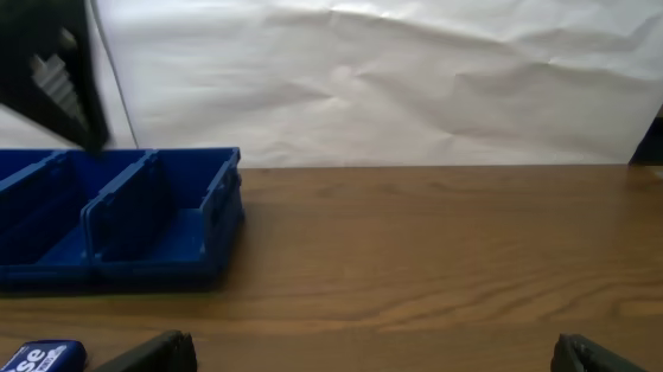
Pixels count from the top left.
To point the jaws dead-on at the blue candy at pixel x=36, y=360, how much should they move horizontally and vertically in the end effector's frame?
234 millimetres to the left, then 136 millimetres down
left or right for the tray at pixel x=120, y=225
Left
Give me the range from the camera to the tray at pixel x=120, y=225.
365 millimetres
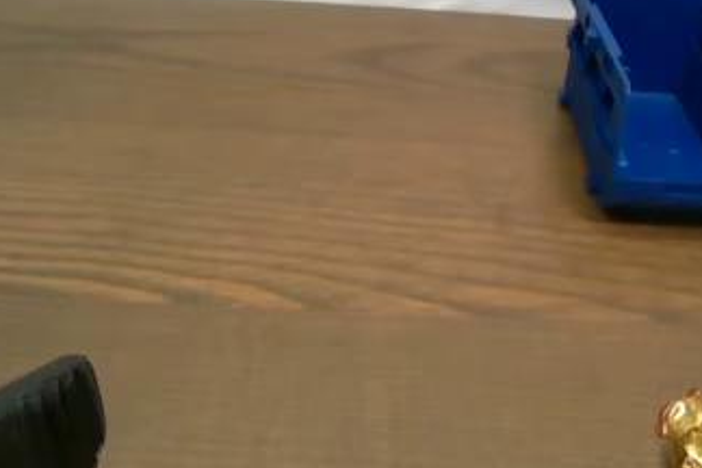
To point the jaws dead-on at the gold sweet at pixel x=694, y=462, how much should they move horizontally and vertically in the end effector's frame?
92 millimetres to the right, then 143 millimetres down
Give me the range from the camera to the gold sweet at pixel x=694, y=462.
256 millimetres
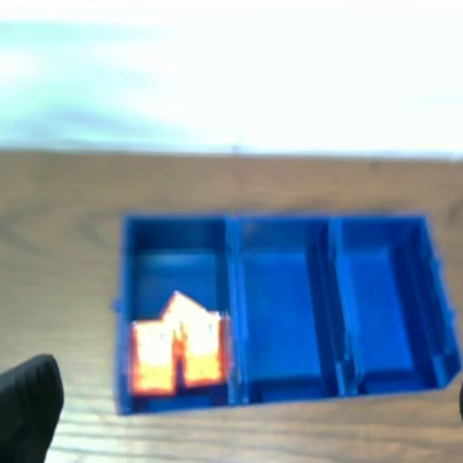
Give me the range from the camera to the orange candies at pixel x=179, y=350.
382 millimetres
